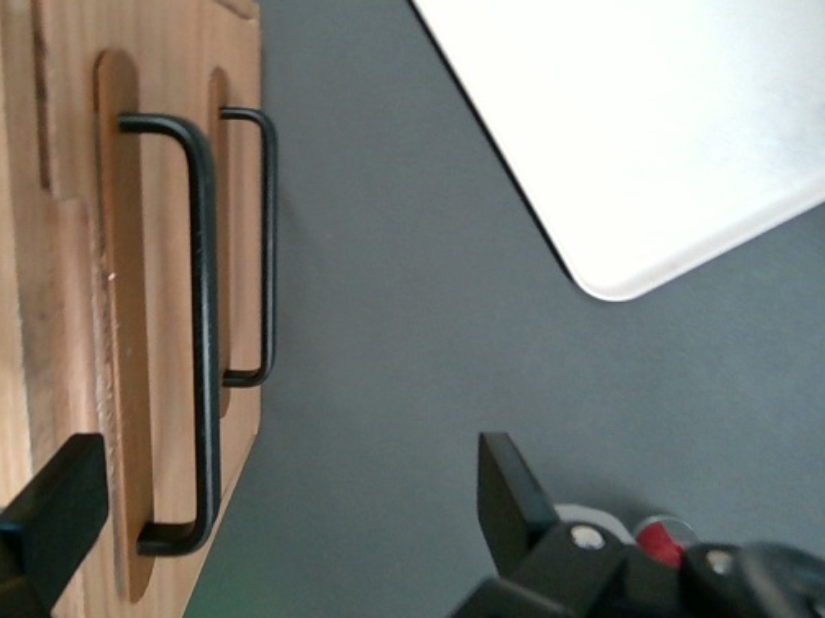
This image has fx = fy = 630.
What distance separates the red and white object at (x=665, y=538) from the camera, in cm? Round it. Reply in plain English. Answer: In camera coordinates, the red and white object at (x=665, y=538) has a depth of 50 centimeters.
